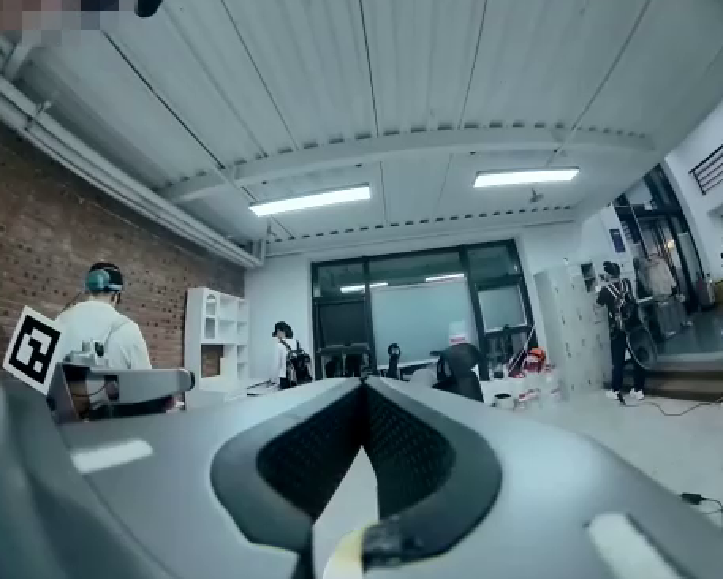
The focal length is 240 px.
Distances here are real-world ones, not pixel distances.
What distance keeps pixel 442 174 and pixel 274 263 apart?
2883 millimetres

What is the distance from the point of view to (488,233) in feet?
10.97

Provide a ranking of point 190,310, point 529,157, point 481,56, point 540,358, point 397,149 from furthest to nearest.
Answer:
1. point 540,358
2. point 190,310
3. point 529,157
4. point 397,149
5. point 481,56

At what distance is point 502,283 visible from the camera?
347.5 centimetres

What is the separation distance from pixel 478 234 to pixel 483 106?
221.0 cm

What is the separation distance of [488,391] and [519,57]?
11.684 feet

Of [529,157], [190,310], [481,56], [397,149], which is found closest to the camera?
[481,56]

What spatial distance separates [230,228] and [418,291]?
118.27 inches

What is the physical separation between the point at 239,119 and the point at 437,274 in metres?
3.31

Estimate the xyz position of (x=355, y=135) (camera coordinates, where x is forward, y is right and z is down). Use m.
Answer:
(1.745, -0.057, -1.284)

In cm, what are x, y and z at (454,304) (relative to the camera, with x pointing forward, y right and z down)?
(358.0, 144.7, 25.2)

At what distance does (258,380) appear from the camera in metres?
3.06

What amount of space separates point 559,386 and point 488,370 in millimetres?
991

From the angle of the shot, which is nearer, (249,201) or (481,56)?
(481,56)

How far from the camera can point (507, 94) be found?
50.65 inches

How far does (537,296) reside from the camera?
3.07 m

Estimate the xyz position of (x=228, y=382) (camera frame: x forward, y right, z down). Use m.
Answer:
(2.711, -1.641, 1.182)

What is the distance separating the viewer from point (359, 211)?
3034mm

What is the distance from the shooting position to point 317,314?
385.2cm

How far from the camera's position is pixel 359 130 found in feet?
5.56

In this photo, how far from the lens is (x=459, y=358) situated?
1.10 metres

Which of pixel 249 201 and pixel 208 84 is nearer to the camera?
pixel 208 84
